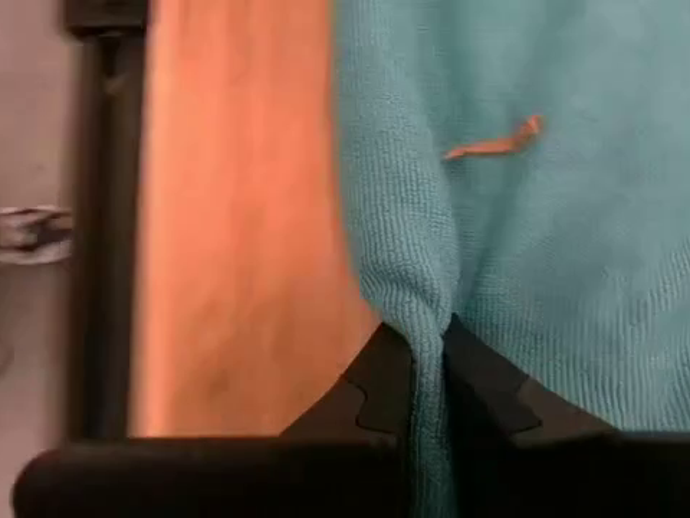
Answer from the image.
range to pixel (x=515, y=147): 0.117 meters
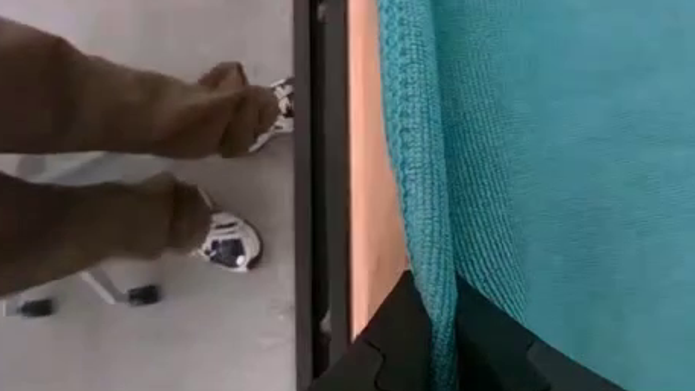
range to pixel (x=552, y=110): 0.132 meters
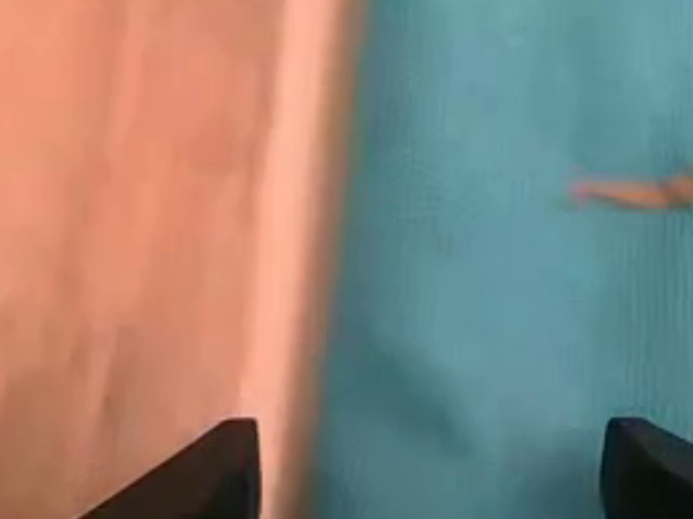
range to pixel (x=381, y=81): 0.142 meters
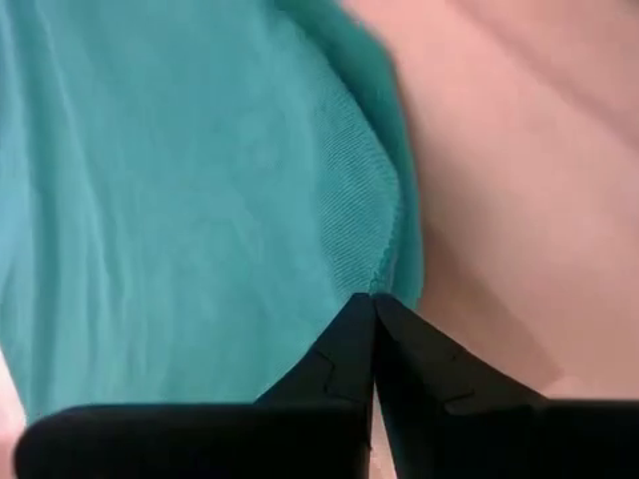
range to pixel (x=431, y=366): 0.066 meters
